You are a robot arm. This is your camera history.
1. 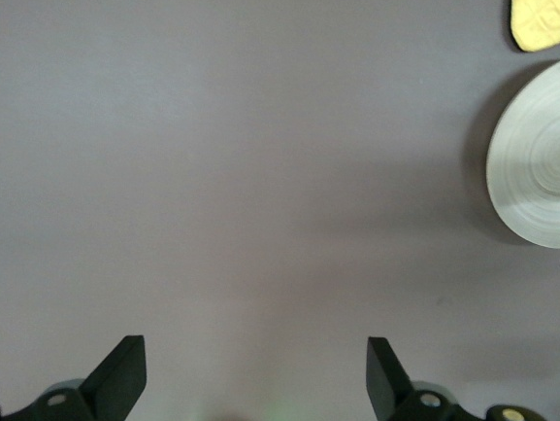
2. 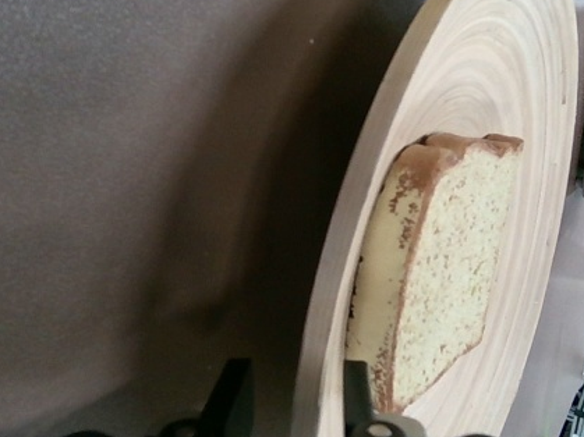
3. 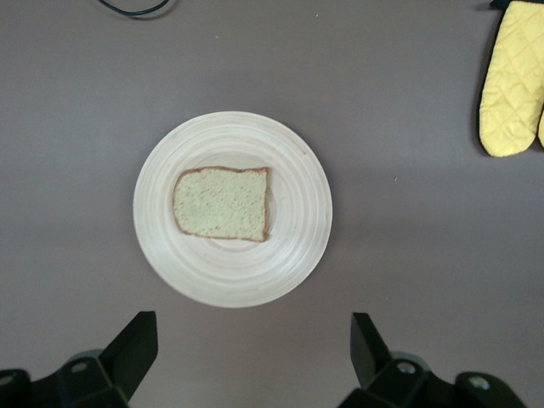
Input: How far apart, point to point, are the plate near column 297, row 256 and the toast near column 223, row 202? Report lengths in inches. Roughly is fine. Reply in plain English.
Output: Straight line: 6 in.
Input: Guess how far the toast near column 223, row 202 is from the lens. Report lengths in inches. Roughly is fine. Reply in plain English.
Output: That's 20 in.
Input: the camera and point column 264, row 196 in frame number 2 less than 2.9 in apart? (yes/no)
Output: no
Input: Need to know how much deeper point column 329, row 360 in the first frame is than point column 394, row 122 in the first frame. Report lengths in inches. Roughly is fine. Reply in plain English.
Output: About 4 in.
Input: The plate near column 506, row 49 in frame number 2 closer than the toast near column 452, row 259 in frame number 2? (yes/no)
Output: no
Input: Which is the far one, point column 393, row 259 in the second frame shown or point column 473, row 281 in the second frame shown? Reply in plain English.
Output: I'd go with point column 473, row 281 in the second frame shown.
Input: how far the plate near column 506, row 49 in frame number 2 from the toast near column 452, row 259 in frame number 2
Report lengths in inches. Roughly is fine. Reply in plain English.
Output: About 4 in apart.
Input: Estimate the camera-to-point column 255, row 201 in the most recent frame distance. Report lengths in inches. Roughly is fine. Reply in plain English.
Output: 20 in.
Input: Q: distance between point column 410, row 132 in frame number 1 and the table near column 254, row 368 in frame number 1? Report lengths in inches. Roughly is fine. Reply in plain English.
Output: approx 19 in
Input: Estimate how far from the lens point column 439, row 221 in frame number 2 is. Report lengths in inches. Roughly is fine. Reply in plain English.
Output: Maybe 7 in.
